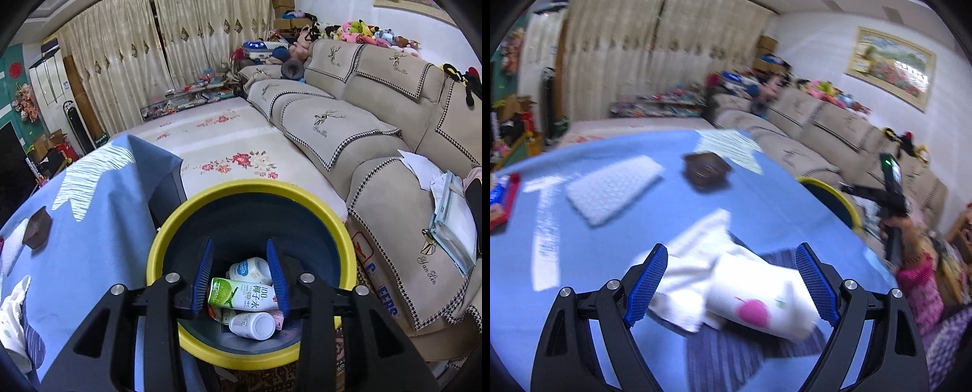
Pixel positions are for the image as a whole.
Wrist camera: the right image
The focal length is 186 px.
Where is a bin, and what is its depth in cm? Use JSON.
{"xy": [830, 193], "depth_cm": 54.4}
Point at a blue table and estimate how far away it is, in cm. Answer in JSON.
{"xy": [610, 241], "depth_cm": 17.2}
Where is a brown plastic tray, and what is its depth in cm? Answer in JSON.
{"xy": [705, 172], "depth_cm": 28.4}
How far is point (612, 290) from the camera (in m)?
0.063
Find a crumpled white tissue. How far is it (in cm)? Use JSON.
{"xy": [695, 271], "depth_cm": 16.0}
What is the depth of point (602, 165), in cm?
25.5
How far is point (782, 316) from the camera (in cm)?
11.2
